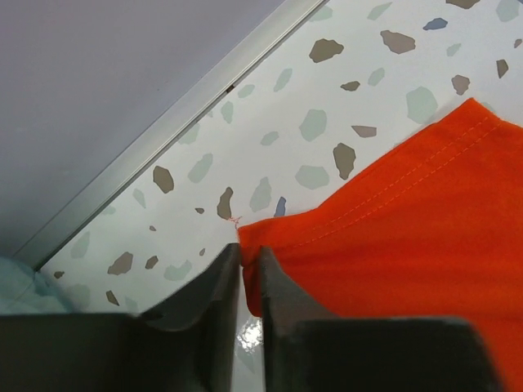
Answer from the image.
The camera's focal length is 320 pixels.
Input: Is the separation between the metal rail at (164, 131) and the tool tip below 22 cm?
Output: Yes.
